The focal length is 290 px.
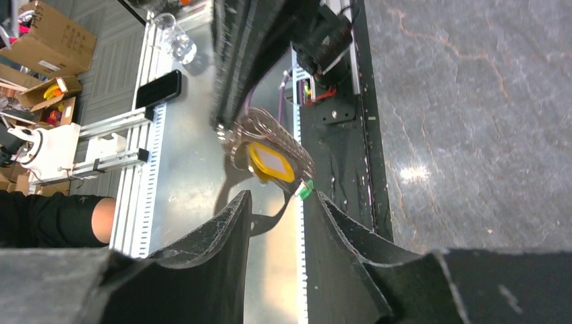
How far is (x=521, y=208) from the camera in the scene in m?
0.38

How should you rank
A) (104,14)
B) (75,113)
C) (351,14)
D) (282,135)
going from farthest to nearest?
(104,14), (75,113), (351,14), (282,135)

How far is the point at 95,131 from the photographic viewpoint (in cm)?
79.0

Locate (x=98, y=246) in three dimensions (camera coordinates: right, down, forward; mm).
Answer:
(-544, 246, 842)

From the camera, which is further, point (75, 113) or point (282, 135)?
point (75, 113)

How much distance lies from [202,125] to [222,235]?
0.60m

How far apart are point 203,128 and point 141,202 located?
22.2cm

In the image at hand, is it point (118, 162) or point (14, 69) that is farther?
point (14, 69)

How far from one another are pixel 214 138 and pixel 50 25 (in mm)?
2595

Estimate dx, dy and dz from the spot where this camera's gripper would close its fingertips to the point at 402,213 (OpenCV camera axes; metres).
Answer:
(0.180, 0.059, 0.288)

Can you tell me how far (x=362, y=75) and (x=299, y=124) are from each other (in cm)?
14.5

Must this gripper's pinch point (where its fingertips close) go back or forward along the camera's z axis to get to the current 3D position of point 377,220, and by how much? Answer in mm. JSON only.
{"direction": "forward", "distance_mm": 304}

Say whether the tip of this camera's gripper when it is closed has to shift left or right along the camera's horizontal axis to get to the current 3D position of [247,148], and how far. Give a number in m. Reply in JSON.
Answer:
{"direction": "left", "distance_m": 0.019}

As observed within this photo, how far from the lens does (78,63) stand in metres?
2.44

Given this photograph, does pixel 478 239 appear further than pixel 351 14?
No

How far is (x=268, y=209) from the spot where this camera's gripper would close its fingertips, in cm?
38.4

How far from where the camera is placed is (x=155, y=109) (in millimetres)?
733

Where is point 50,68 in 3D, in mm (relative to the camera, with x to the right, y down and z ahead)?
(-2002, -803, 2456)

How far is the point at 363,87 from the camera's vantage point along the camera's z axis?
527 mm

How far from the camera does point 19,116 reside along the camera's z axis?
2364 mm

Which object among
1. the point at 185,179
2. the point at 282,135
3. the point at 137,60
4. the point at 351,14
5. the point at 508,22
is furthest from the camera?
the point at 137,60

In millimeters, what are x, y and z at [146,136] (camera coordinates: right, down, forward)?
(-345, -64, 719)

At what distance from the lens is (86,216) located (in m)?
0.82

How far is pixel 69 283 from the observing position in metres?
0.03

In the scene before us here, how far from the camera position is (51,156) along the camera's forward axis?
29.60 inches

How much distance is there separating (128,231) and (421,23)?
2.402 feet

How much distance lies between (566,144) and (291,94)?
0.42 metres
